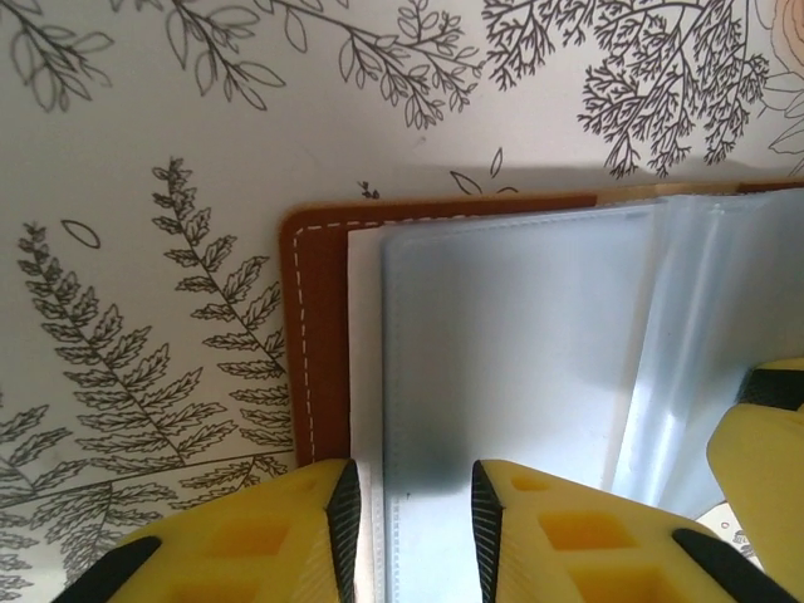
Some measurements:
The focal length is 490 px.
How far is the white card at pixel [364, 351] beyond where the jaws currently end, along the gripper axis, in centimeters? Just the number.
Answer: 0.5
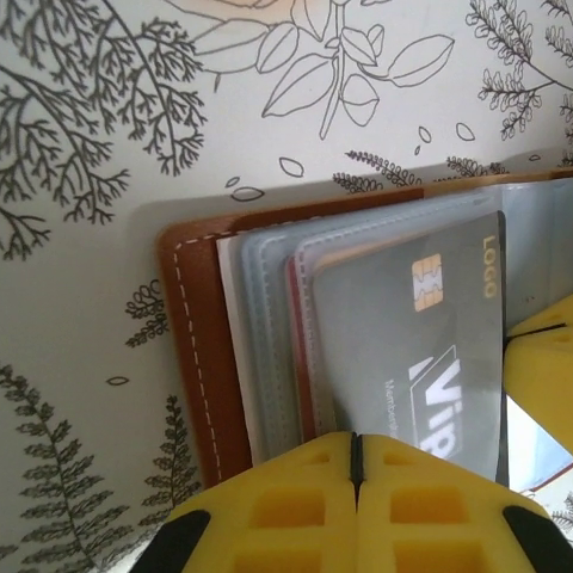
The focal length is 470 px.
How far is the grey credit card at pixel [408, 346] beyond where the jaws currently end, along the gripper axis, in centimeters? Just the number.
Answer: 1.5
